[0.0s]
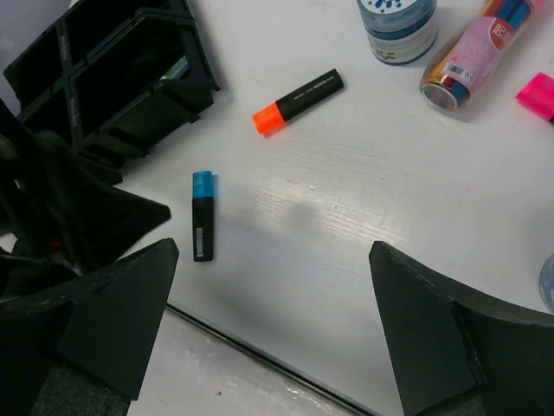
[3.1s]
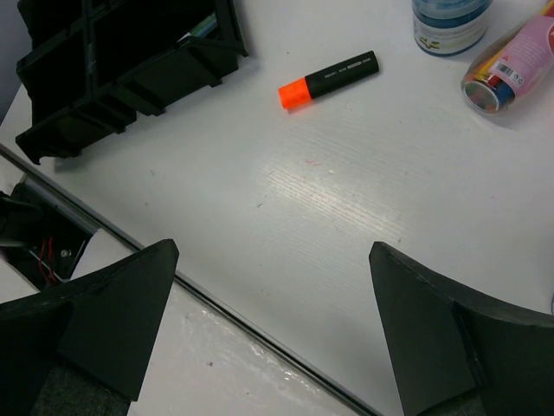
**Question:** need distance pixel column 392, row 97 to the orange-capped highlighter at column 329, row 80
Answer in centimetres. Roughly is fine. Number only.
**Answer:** 7

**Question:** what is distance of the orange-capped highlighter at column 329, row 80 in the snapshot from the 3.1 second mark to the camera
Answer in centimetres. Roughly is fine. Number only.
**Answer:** 34

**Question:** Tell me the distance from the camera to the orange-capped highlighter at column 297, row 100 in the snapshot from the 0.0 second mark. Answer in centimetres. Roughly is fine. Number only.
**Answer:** 36

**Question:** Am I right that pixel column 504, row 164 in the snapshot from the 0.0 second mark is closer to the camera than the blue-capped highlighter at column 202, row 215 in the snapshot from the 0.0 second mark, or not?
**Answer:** Yes.

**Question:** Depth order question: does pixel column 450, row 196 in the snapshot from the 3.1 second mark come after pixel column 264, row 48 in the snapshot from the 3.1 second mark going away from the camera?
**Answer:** No.

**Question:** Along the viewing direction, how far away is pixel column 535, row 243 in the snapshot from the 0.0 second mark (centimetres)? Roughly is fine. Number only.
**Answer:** 26

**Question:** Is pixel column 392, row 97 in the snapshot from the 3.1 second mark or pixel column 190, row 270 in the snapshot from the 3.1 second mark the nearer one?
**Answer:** pixel column 392, row 97 in the snapshot from the 3.1 second mark

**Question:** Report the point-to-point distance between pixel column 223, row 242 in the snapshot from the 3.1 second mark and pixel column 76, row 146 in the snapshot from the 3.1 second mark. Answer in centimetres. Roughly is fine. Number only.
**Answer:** 29

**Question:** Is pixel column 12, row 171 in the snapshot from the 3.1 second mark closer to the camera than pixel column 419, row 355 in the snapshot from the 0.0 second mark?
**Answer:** No.

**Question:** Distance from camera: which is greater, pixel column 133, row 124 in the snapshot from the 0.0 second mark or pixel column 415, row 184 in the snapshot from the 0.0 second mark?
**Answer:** pixel column 133, row 124 in the snapshot from the 0.0 second mark

